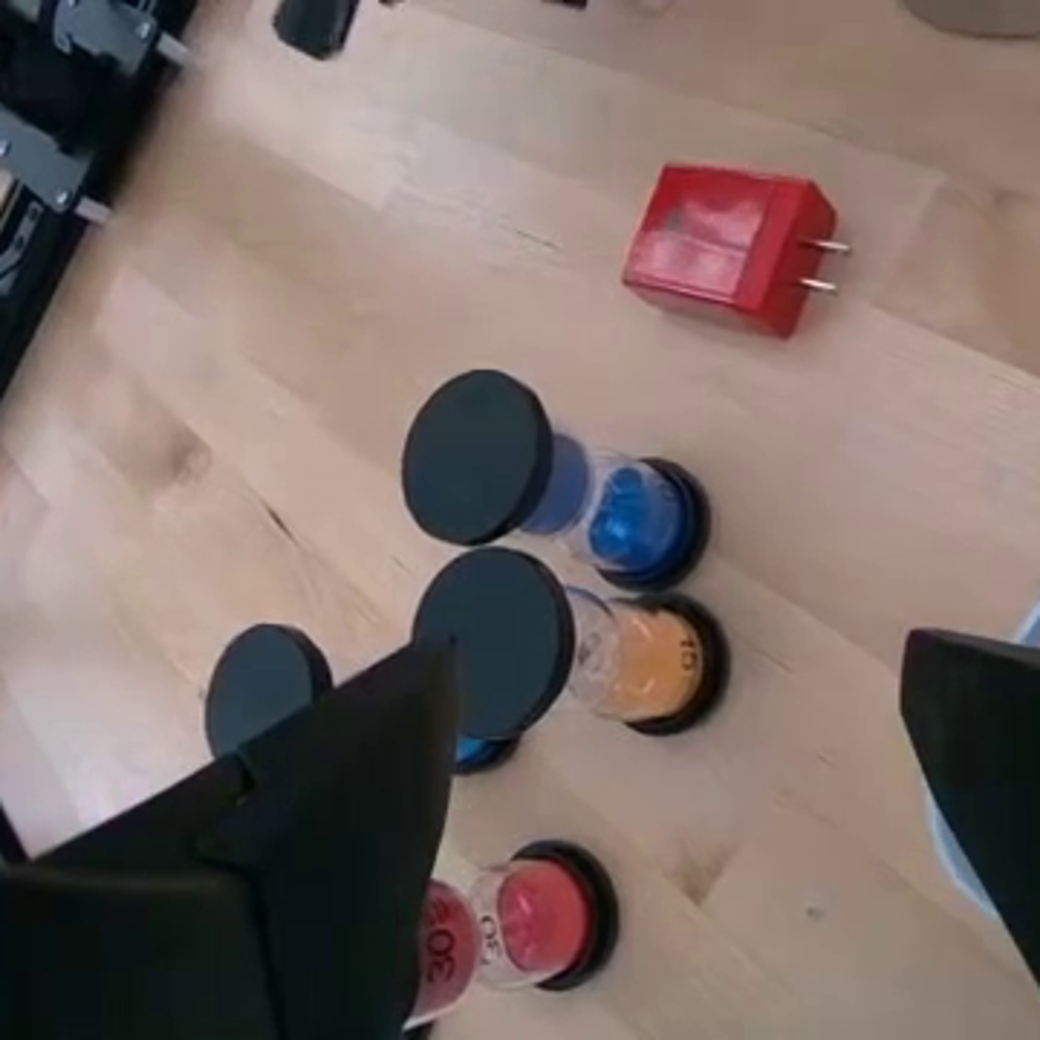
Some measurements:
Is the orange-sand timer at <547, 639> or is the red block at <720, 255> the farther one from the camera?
red block
